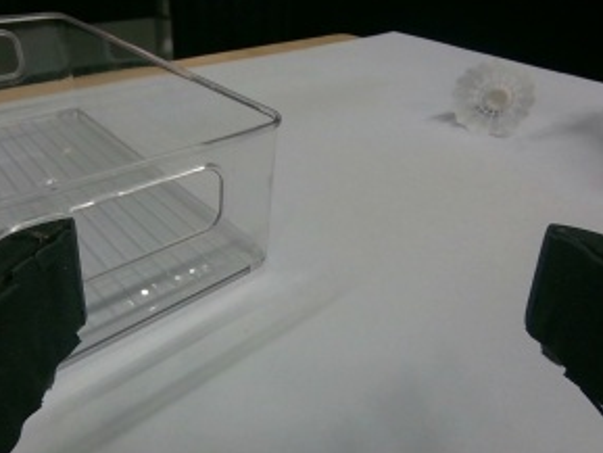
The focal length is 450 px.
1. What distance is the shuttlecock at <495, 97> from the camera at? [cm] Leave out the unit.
40.7
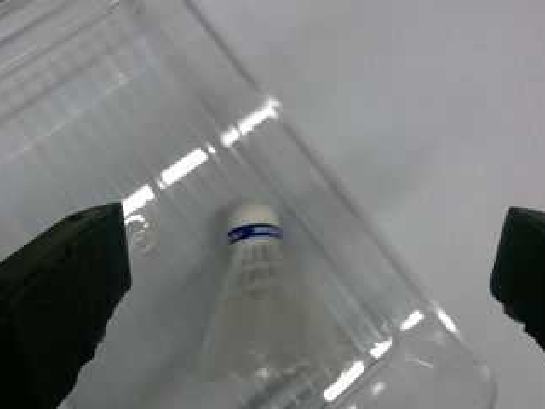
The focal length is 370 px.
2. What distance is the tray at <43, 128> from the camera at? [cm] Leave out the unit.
20.4
